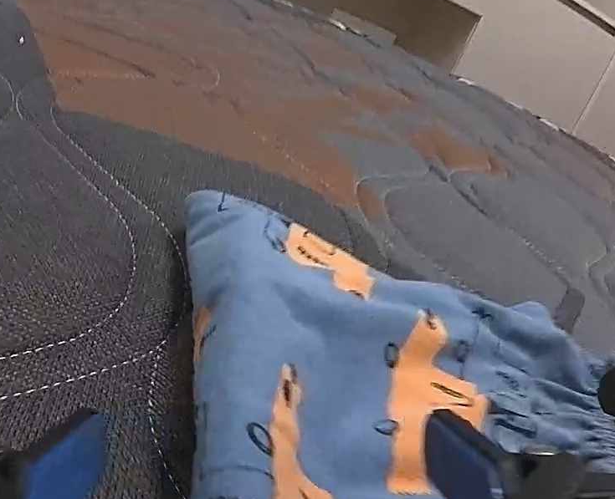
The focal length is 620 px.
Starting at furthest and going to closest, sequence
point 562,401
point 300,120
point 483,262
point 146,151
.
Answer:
point 300,120 → point 483,262 → point 146,151 → point 562,401

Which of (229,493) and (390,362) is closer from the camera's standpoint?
(229,493)

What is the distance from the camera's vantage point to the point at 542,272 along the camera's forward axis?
0.506 metres

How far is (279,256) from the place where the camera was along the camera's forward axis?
24.7 centimetres

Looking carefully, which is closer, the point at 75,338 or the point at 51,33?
the point at 75,338

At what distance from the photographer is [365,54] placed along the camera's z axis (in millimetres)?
1039

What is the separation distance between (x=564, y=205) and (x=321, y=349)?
645 mm

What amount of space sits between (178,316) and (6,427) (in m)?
0.099

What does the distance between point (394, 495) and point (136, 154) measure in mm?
265

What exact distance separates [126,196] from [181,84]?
0.228 m

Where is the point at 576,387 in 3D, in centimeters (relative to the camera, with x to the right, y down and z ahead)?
(12.4, 6.2, 26.5)

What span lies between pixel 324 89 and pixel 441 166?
16.6cm

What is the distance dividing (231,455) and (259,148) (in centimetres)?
34.1

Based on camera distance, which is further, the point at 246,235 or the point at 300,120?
the point at 300,120

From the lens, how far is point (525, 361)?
0.276 meters

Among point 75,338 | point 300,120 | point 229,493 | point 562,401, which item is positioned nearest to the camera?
point 229,493

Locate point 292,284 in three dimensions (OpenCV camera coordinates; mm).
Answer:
(-5, 13, 225)

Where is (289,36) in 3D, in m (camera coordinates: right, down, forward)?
(-0.024, -0.321, 0.907)

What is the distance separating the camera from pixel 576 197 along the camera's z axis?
0.830 meters

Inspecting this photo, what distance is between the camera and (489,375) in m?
0.257

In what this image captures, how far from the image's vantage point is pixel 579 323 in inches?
17.81

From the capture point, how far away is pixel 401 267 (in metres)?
0.392

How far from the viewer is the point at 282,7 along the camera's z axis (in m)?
1.148
